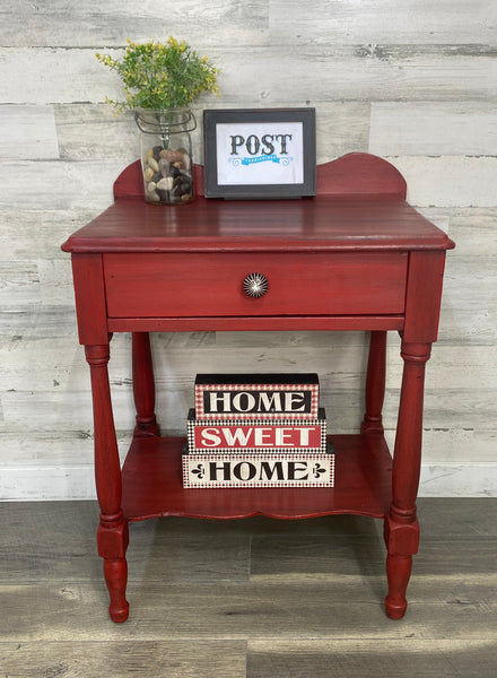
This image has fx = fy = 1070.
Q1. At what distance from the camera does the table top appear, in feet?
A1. 5.8 feet

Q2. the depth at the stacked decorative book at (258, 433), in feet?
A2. 6.5 feet

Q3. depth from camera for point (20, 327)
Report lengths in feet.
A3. 7.1 feet

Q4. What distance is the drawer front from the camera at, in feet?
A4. 5.6 feet

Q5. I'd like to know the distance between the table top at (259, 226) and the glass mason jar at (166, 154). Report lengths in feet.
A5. 0.9 feet

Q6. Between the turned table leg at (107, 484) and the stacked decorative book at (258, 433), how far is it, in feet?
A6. 1.0 feet

